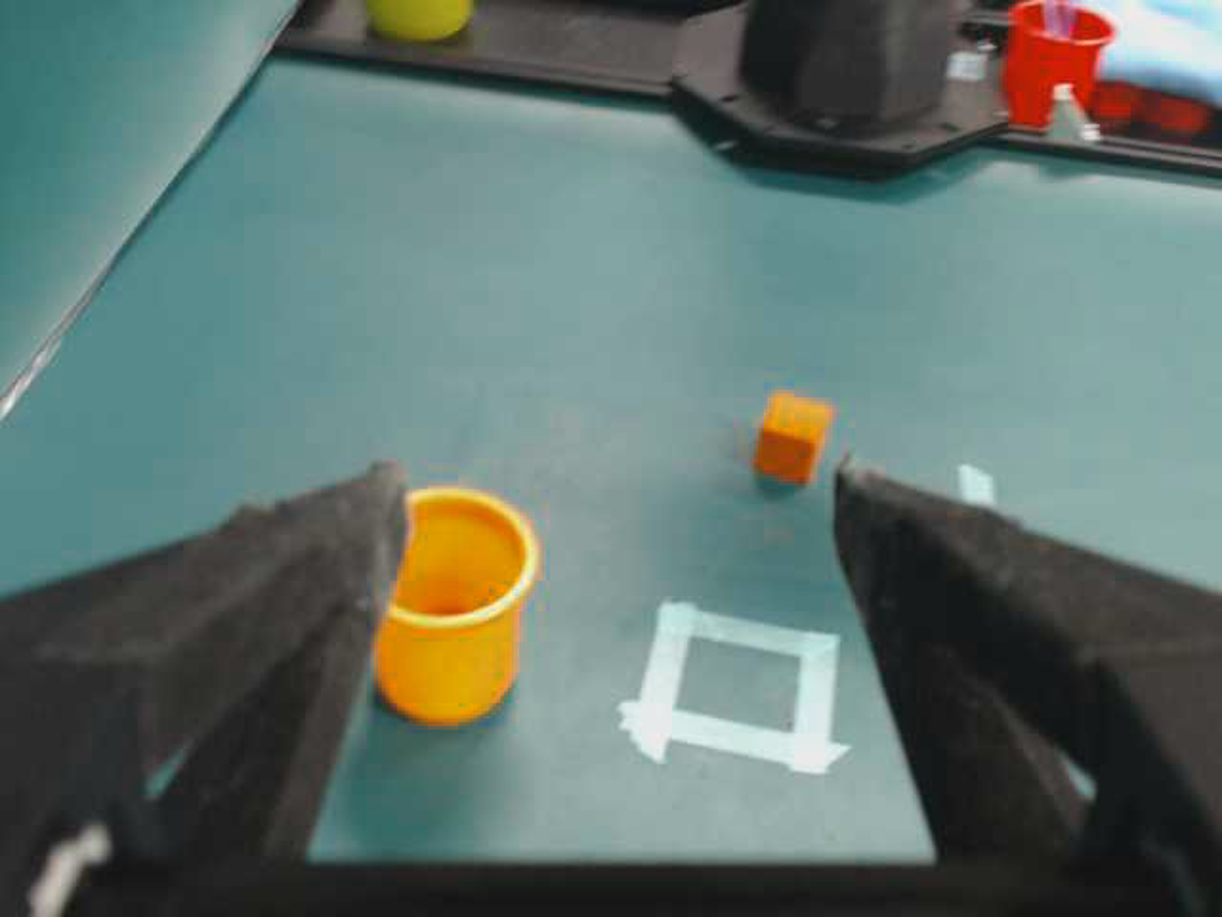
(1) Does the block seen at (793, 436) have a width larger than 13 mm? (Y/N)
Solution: Y
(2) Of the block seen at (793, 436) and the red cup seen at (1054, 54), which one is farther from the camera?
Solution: The red cup, it's more distant.
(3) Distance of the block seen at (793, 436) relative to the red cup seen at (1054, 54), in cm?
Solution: Somewhere around 41.6 cm.
